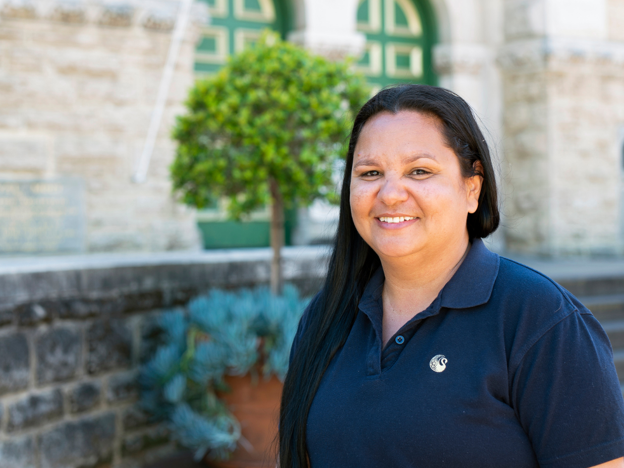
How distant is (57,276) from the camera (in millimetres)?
3778

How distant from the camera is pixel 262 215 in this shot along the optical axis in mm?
7297

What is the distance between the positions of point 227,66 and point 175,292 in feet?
4.34

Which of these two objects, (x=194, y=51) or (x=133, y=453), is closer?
(x=133, y=453)

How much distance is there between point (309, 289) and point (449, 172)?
3450 millimetres

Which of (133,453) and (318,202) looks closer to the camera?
(133,453)

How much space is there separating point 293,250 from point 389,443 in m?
4.35

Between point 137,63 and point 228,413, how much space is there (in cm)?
321

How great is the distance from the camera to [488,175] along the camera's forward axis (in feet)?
5.22

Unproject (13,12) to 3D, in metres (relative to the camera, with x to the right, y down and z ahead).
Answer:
(-2.15, -1.60, 5.51)

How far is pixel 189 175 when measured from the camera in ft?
13.7

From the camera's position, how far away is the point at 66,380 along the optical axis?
150 inches

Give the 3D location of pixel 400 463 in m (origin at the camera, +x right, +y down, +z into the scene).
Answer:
(0.16, 0.41, 1.40)

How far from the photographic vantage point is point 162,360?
12.9 ft

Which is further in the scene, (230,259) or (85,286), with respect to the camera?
(230,259)

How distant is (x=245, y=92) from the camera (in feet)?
13.4

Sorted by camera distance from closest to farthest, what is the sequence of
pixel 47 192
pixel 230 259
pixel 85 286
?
pixel 85 286
pixel 230 259
pixel 47 192

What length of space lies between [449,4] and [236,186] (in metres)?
4.75

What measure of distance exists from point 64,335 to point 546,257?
5.50 m

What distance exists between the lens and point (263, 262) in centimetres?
492

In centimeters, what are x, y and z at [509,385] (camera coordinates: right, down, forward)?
(34, 26, 135)

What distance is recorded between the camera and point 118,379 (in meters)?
4.12

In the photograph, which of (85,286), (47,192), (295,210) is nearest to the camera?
(85,286)
